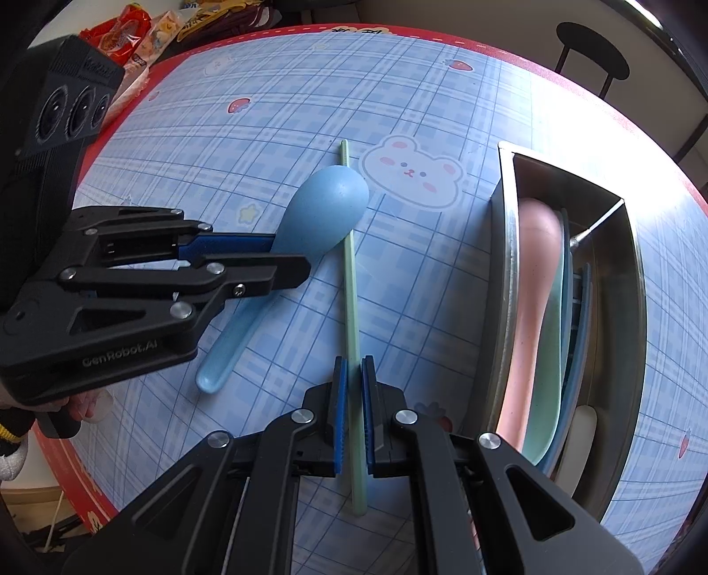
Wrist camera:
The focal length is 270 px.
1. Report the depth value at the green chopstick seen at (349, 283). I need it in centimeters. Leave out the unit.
13.9
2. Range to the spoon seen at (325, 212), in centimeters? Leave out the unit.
12.7
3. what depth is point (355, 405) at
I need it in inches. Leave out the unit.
4.9
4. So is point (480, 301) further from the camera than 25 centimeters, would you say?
no
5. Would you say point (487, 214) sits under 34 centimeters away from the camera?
yes
